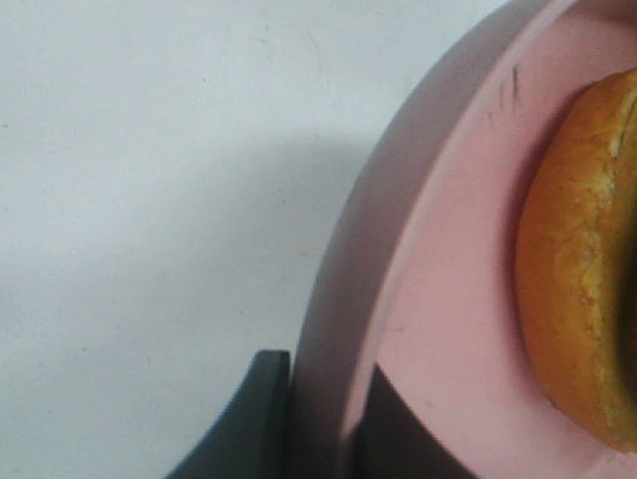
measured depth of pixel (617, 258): 14 cm
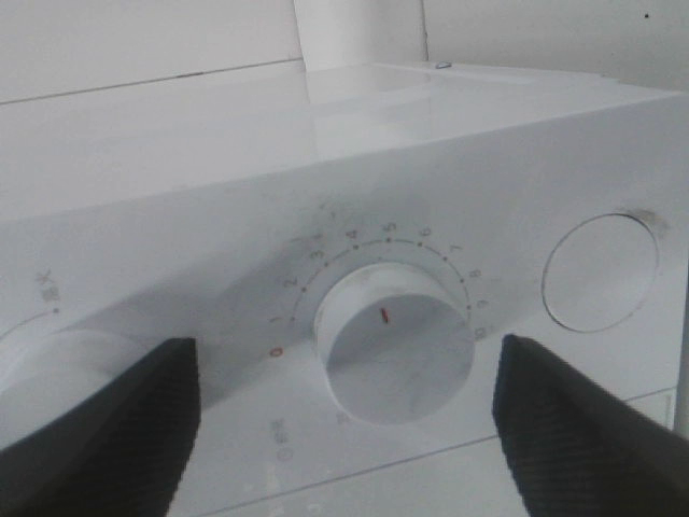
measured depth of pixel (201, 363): 13 cm
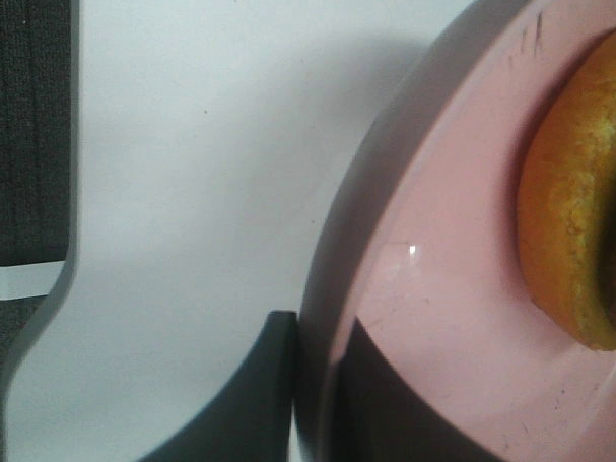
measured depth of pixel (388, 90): 25 cm
